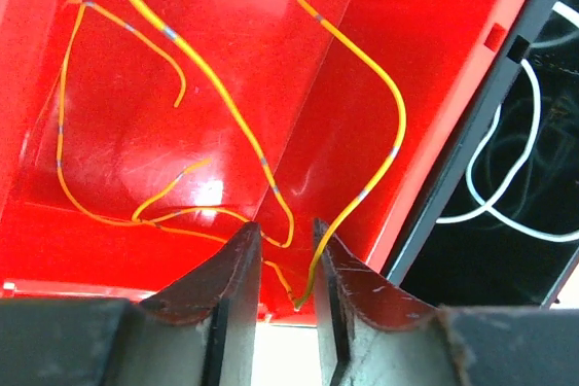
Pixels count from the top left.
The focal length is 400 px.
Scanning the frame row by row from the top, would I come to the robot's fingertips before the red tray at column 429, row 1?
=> No.
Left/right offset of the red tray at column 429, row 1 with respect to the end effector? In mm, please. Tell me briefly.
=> Estimate: 48 millimeters right.
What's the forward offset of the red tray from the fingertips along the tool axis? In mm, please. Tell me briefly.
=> 52 millimeters or so.
